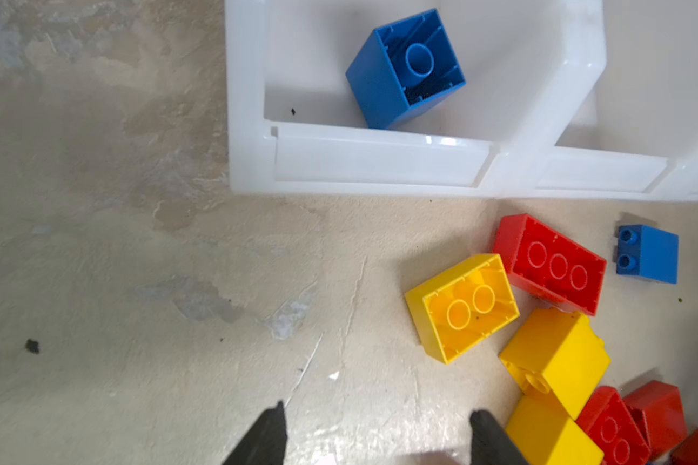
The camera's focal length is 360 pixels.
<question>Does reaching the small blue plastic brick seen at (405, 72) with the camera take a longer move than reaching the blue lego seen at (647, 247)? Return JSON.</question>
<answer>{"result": "no"}</answer>
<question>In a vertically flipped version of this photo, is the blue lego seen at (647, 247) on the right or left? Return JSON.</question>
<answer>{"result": "right"}</answer>
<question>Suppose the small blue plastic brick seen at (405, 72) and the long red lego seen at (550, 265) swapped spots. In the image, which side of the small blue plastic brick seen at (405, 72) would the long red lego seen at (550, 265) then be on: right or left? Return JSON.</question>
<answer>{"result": "left"}</answer>
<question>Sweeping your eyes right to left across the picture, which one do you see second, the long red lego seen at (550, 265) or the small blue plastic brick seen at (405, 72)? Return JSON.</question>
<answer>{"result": "the small blue plastic brick"}</answer>
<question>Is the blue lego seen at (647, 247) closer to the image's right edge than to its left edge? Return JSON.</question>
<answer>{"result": "yes"}</answer>
